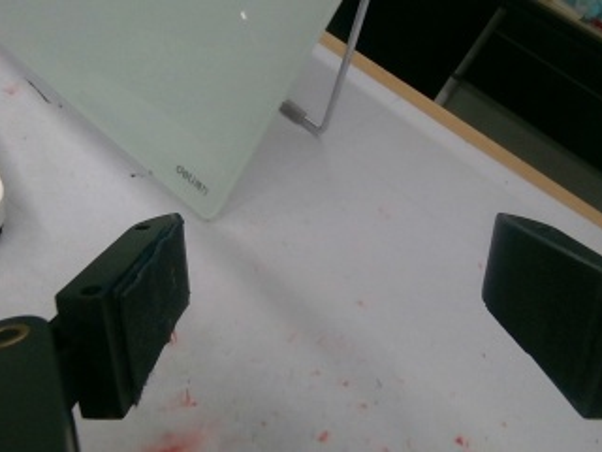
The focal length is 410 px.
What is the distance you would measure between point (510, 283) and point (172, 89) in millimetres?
179

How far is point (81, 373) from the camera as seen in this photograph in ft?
0.220

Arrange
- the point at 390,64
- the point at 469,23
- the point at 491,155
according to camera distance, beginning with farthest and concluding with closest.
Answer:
the point at 390,64 → the point at 469,23 → the point at 491,155

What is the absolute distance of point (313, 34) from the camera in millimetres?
173

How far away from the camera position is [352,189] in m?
0.279

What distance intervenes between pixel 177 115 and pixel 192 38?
0.122 ft

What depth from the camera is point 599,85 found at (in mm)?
1280

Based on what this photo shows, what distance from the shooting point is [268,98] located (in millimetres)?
187

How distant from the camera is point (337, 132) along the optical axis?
0.323 metres

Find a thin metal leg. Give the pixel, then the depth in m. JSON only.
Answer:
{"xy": [337, 89], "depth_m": 0.271}

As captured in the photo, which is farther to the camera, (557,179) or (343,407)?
(557,179)

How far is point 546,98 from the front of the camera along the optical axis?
138.5cm

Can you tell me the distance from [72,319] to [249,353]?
4.58 inches

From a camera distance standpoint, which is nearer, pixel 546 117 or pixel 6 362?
pixel 6 362

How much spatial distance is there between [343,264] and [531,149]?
154.4 centimetres

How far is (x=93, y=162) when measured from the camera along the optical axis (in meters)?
0.213

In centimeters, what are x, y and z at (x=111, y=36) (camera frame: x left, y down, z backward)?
(9.9, -9.9, -21.3)

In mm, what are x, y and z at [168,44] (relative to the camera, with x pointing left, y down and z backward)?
(65, -89, -200)
